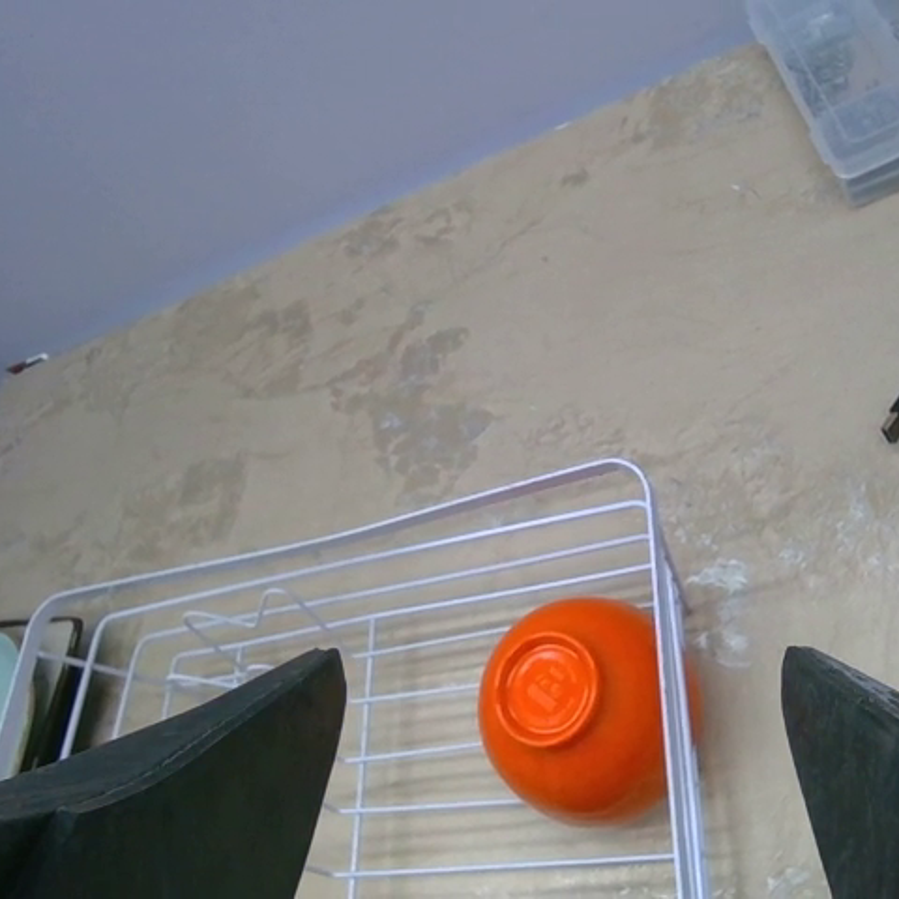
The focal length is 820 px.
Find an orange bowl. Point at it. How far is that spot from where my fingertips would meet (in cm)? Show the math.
Where the fingertips would meet: at (556, 660), depth ≈ 14.6 cm
Orange bowl: at (568, 697), depth ≈ 35.8 cm
Ahead = object depth − fingertip depth = 35.8 − 14.6 = 21.2 cm
Right of the fingertips ≈ 0.2 cm
Down from the fingertips ≈ 6.9 cm
Total distance = √(ahead² + right² + down²) = √(21.2² + 0.2² + 6.9²) = 22.3 cm
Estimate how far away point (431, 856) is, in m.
0.442
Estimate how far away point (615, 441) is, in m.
0.511
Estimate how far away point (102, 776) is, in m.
0.081
